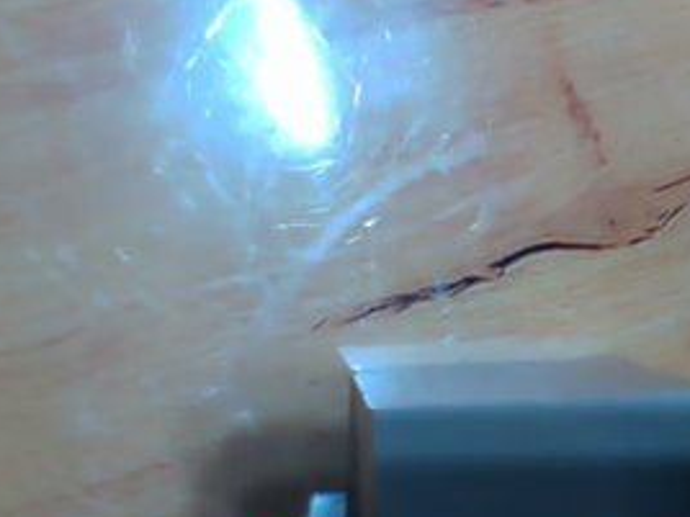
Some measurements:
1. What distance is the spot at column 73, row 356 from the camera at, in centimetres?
Roughly 24.6 centimetres
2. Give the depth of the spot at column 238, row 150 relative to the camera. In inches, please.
Roughly 9.8 inches
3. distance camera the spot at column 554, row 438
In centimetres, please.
Roughly 16.3 centimetres
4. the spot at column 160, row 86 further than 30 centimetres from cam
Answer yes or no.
No
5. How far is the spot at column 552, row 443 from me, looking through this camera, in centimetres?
Roughly 16.3 centimetres
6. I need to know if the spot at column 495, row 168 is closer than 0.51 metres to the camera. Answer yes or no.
Yes
